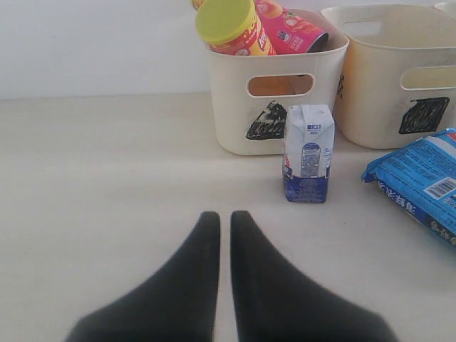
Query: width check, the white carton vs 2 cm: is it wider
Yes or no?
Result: yes
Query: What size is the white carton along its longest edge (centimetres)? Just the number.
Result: 10.9
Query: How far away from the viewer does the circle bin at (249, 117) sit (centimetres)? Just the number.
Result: 44.5
